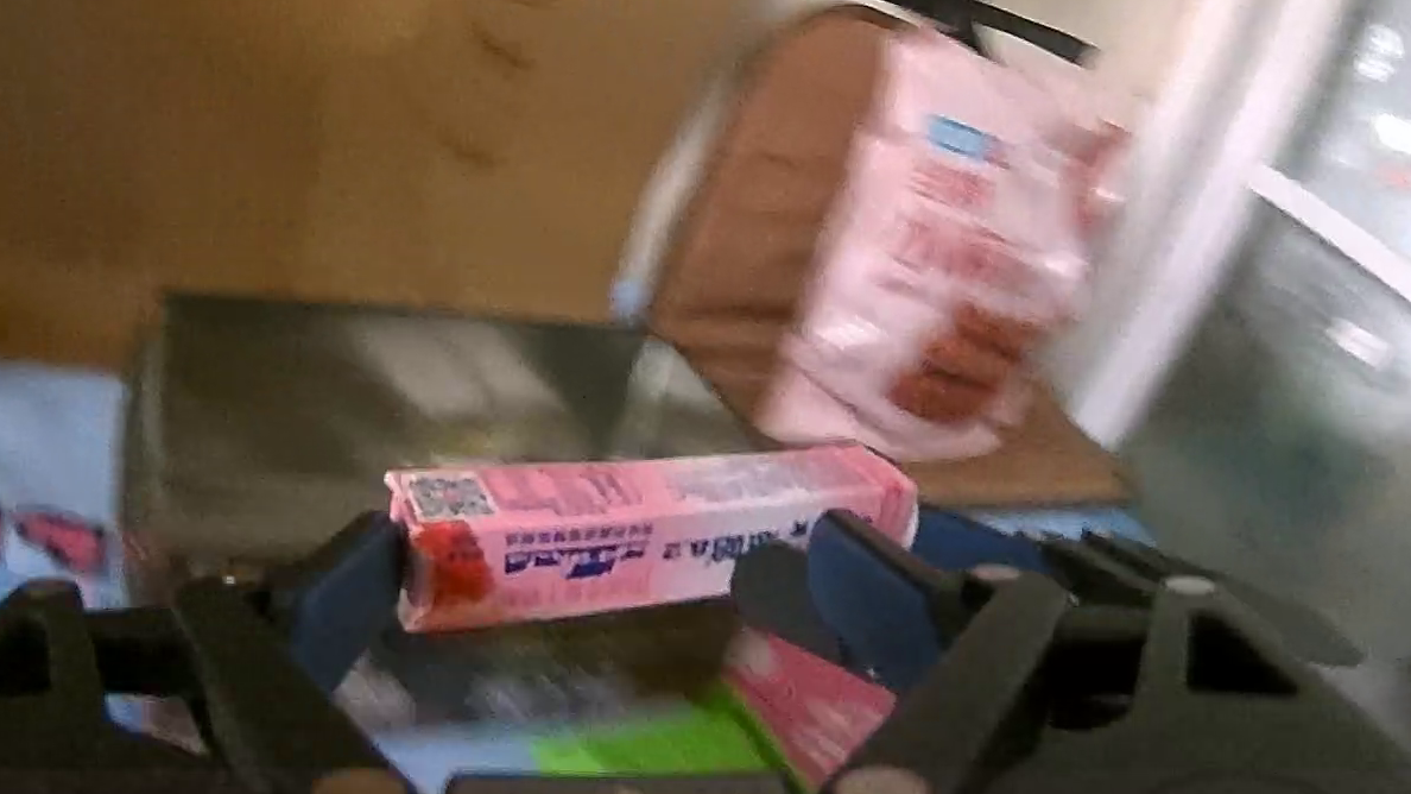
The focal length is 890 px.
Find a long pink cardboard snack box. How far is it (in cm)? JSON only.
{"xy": [508, 542], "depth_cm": 15.0}
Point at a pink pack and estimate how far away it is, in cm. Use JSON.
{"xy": [976, 199], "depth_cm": 41.4}
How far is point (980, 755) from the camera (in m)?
0.062
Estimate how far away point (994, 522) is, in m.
0.465
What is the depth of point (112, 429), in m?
0.312
